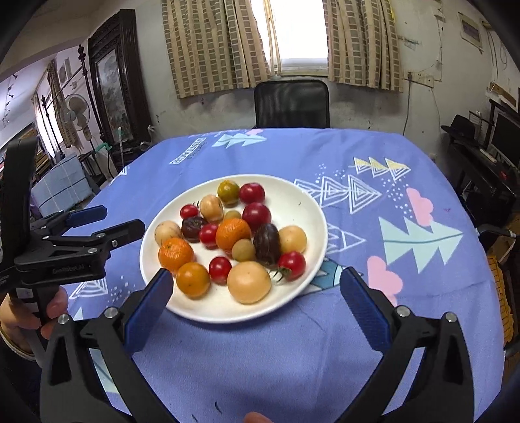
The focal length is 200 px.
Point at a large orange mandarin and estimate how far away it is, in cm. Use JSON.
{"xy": [231, 229], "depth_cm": 23.5}
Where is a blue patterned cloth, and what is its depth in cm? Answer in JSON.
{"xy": [298, 363], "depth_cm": 14.8}
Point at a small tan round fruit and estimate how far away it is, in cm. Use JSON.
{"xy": [248, 279], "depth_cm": 19.2}
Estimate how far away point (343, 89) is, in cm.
102.1
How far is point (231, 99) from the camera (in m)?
1.240
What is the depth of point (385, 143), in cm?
42.6
